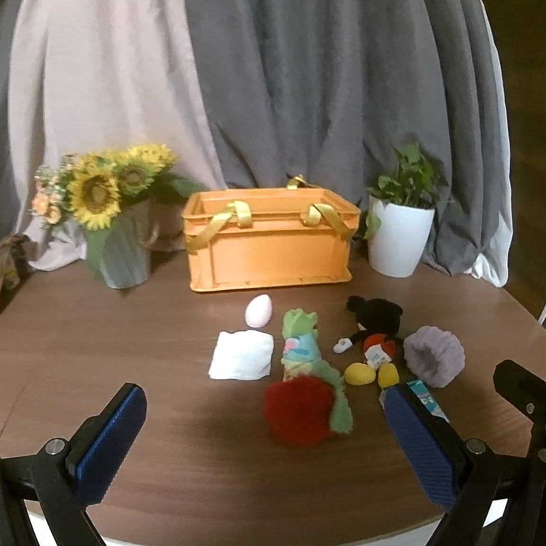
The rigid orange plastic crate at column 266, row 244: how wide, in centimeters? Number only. 27.6
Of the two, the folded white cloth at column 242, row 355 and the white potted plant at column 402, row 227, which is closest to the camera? folded white cloth
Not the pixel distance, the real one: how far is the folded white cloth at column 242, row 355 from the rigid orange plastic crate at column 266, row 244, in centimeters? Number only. 19.2
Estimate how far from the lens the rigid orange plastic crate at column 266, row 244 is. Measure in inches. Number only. 18.3
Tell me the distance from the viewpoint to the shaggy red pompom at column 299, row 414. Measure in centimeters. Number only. 24.6
